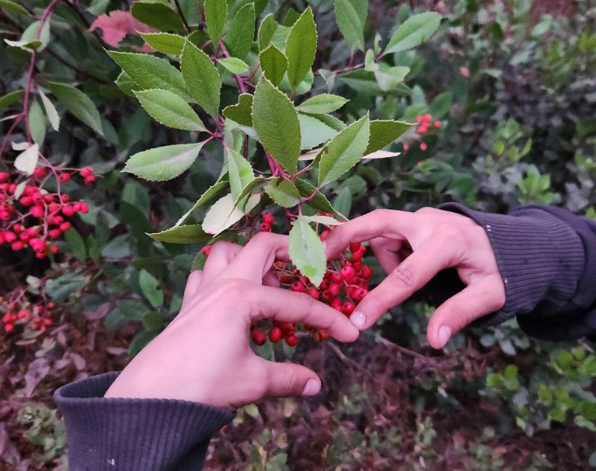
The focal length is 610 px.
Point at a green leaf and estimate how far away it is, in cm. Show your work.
Position in the image: (276, 124)
Endpoints: (261, 78), (293, 172)
Size in the image = √((293 − 261)² + (172 − 78)²) = 99 px
True size ≈ 6.3 cm
Depth = focal length × true size ÷ size in the image = 610 × 6.3 ÷ 99 = 38.8 cm
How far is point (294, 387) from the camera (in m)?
0.51
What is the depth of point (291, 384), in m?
0.51
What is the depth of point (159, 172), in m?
0.43
